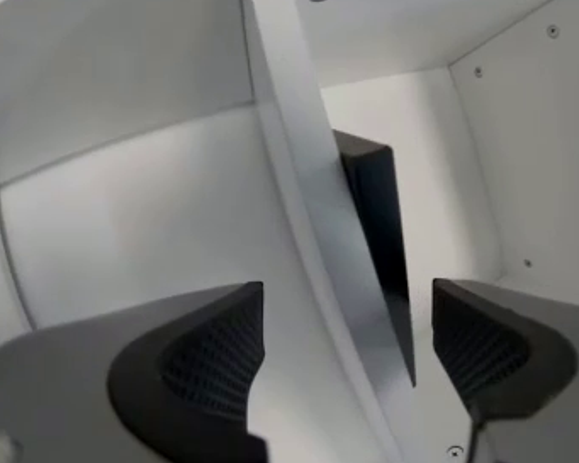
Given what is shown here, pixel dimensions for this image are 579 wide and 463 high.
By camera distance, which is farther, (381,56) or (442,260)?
(442,260)

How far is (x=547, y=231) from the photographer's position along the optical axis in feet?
0.81

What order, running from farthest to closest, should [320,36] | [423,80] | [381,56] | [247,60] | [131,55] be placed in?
1. [423,80]
2. [381,56]
3. [247,60]
4. [320,36]
5. [131,55]

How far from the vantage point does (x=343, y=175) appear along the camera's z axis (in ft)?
0.25

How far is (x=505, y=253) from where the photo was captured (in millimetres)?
346

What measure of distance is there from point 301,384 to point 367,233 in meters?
0.37

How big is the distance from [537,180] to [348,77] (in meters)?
0.29

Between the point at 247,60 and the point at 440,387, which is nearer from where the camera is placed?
the point at 247,60

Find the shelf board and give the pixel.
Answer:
[303, 206]

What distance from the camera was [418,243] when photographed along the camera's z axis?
34.4 centimetres

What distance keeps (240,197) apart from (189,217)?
6.8cm

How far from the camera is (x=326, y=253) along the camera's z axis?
0.271 ft

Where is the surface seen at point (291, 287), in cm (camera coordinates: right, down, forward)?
(0.1, 7.3, 34.7)

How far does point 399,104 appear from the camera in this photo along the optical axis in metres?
0.31

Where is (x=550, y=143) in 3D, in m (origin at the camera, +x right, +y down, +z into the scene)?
(0.308, -0.087, 0.192)

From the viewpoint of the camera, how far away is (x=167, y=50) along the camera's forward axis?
5.73 inches

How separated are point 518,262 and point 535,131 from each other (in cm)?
22.4

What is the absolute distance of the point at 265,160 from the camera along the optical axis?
1.049 ft
